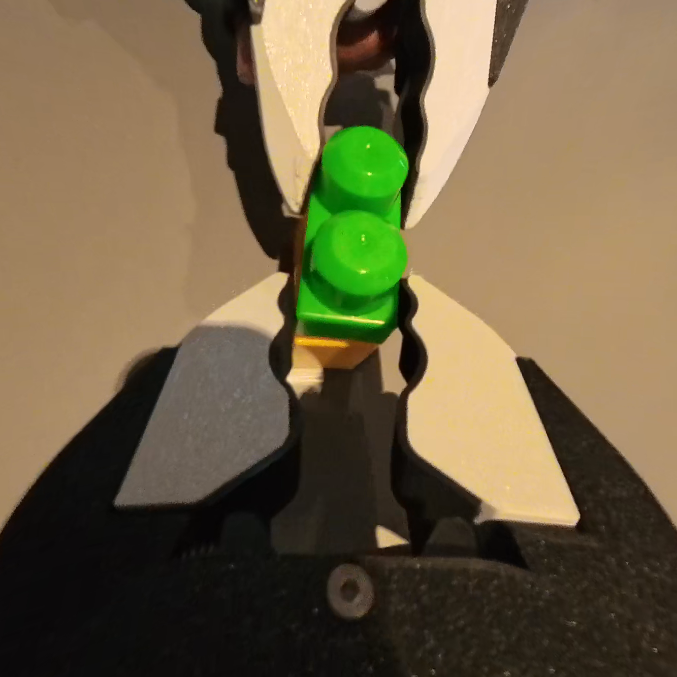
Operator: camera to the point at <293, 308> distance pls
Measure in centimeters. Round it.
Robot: 12 cm
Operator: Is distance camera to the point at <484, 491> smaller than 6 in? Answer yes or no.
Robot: yes
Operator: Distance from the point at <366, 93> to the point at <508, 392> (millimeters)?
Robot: 224 mm
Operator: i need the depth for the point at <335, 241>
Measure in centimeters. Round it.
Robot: 11 cm
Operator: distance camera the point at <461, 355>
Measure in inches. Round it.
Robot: 4 in
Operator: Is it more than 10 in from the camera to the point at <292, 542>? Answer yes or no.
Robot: no
